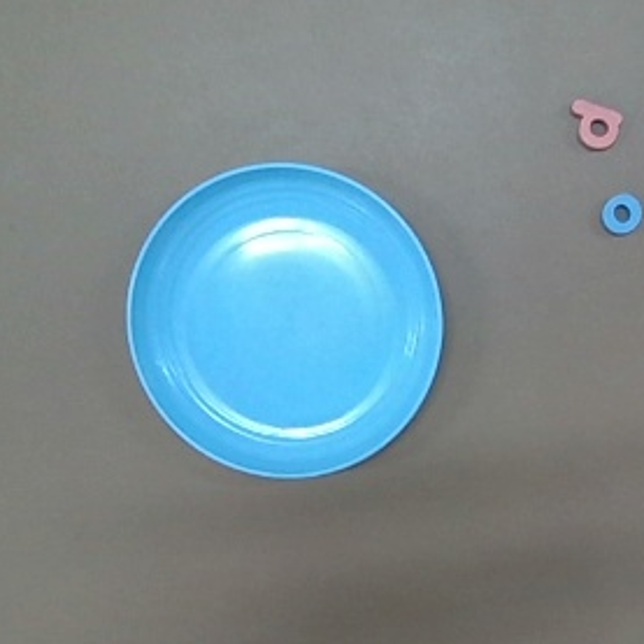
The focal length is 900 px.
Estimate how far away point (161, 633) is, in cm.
63.0
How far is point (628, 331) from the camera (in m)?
0.593
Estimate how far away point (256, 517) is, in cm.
61.5
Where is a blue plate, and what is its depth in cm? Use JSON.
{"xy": [287, 312], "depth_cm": 58.0}
